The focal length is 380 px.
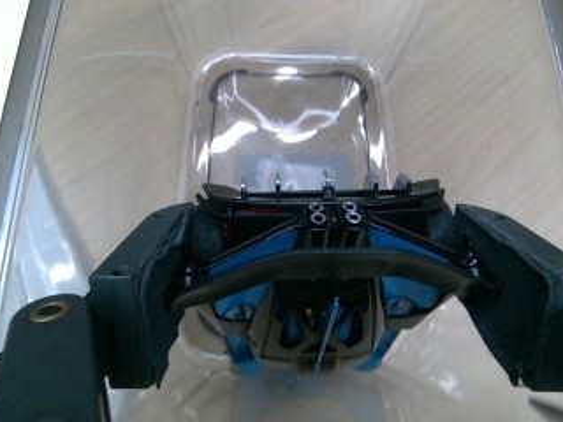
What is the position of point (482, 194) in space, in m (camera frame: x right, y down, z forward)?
(0.127, -0.011, 0.238)

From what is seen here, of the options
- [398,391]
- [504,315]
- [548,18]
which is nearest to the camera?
[504,315]

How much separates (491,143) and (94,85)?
26.7 cm

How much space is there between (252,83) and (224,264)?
0.197 m

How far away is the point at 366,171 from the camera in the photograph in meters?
0.240

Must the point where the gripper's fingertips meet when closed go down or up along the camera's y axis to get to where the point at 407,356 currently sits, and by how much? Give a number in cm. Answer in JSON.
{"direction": "down", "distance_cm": 7.3}

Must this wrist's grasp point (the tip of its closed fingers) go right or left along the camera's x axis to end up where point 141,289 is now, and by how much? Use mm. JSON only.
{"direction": "left", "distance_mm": 37}

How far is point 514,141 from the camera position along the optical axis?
0.816ft

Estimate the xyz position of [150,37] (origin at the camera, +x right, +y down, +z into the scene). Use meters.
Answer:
(-0.092, -0.122, 0.269)

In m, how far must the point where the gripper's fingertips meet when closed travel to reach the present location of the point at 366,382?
0.131

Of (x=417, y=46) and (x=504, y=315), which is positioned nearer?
(x=504, y=315)

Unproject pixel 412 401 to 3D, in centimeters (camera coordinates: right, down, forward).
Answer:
(7.1, 10.3, 20.3)

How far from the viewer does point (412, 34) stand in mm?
273

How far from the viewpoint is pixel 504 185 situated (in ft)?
0.786

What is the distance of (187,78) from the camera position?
0.850 ft

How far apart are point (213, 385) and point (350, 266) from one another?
0.160m

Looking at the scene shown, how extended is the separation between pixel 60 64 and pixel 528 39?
33.2 centimetres

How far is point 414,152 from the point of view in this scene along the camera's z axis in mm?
245

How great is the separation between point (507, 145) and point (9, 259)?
0.315 m

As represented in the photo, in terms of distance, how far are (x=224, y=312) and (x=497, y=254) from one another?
0.217 ft

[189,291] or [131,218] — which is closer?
[189,291]

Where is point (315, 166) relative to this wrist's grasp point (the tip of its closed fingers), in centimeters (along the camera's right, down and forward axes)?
(1.0, -3.6, 12.8)

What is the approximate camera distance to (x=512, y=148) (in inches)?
9.74

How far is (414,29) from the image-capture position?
0.274 m

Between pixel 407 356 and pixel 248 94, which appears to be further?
pixel 248 94

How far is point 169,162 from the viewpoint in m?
0.241

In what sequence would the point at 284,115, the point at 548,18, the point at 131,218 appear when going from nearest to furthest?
the point at 131,218
the point at 284,115
the point at 548,18
